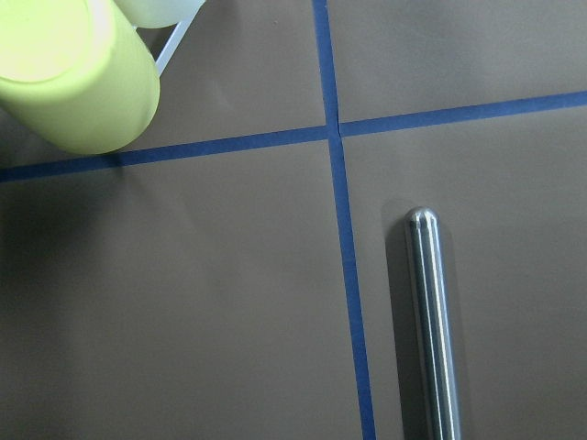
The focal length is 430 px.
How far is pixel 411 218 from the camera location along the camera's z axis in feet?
0.960

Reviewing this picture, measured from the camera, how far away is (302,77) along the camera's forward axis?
29.6 cm

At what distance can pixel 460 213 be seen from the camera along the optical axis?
0.301m

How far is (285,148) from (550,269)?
20.7cm

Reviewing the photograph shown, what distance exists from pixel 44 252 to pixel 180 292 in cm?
10.5

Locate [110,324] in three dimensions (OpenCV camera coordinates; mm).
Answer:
(-137, 77, 318)

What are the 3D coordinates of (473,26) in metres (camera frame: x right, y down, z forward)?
(0.122, -0.133, 0.288)

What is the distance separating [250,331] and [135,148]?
0.513ft

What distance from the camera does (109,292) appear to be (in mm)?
316

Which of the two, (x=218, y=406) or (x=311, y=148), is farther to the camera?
(x=218, y=406)

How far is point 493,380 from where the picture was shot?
31.3 cm

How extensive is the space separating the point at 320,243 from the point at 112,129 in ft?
0.530

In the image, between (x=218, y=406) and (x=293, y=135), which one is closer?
(x=293, y=135)

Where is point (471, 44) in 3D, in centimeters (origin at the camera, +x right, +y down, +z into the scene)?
(12.1, -12.1, 28.9)

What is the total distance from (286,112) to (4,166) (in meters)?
0.209

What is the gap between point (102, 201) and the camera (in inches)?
12.18

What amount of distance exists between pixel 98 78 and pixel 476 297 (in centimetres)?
27.4

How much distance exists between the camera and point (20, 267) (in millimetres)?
316

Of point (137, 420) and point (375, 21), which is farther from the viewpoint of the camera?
point (137, 420)

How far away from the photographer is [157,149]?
0.305m

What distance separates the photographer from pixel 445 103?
11.58 inches
